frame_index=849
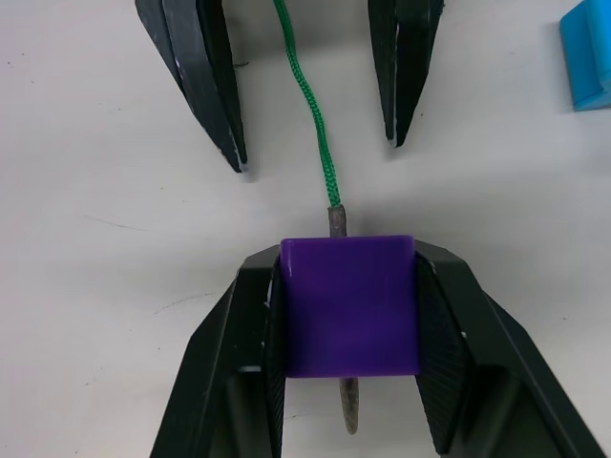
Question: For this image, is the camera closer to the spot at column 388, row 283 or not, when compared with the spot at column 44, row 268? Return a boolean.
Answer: true

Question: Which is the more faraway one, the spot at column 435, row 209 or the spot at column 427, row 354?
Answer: the spot at column 435, row 209

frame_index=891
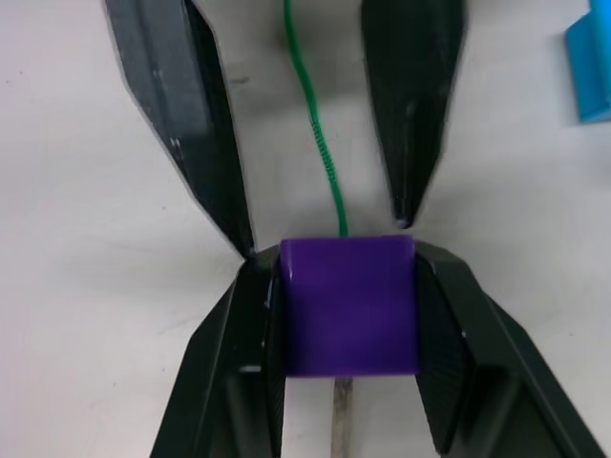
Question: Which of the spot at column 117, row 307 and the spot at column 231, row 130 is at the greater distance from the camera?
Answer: the spot at column 117, row 307

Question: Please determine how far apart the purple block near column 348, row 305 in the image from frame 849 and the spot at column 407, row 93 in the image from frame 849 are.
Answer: 0.053 metres

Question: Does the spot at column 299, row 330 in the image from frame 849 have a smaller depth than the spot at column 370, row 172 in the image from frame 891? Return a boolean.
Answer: true

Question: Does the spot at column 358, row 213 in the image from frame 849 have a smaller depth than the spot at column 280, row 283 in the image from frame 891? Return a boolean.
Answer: false

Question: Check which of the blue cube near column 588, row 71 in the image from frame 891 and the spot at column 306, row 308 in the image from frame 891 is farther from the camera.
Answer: the blue cube near column 588, row 71 in the image from frame 891

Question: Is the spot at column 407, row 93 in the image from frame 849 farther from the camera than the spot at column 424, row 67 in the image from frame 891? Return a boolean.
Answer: true

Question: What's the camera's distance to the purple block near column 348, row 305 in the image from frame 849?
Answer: 0.076 metres

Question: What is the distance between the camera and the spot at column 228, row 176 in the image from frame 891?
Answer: 0.074 metres

